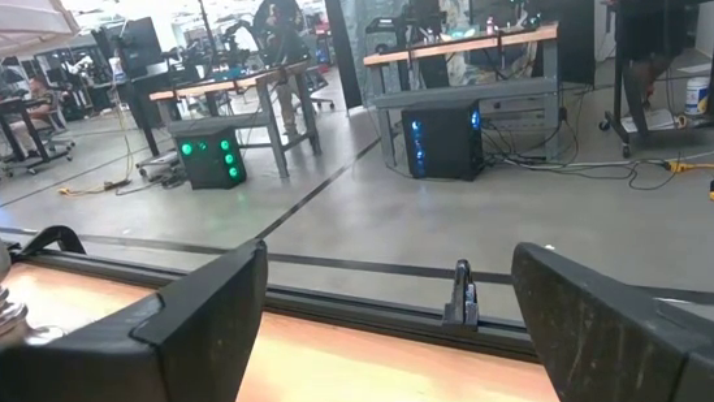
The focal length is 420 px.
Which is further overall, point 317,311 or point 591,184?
point 591,184

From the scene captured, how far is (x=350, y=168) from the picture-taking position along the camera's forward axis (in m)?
3.473

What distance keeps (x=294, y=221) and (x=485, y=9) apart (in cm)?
181.7

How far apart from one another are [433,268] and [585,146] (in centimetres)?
181.3

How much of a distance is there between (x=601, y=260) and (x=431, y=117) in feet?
4.592

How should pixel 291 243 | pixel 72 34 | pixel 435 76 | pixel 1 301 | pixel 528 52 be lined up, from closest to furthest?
pixel 72 34 < pixel 1 301 < pixel 291 243 < pixel 528 52 < pixel 435 76

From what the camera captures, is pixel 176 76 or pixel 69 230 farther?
pixel 176 76

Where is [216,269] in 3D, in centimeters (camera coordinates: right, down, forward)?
(-3.0, 1.4, 8.8)

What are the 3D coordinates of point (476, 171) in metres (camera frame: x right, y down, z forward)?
(0.822, -0.207, 2.901)

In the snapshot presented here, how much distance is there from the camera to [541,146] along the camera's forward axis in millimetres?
3138

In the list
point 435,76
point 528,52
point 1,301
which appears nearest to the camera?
point 1,301

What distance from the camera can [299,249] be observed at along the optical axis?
2367 mm

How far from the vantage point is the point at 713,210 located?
2010 millimetres

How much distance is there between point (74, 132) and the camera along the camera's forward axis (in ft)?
17.398

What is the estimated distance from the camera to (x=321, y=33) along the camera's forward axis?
457.7cm

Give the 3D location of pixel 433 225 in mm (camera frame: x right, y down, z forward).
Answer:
(427, 137, 2360)

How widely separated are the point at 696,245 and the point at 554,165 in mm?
1123

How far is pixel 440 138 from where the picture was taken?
9.326 ft

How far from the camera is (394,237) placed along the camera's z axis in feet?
7.578

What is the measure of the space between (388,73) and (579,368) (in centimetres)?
340.6

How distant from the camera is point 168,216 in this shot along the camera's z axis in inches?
125.77

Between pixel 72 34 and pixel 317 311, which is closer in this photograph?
pixel 72 34

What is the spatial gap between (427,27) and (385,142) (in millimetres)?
936
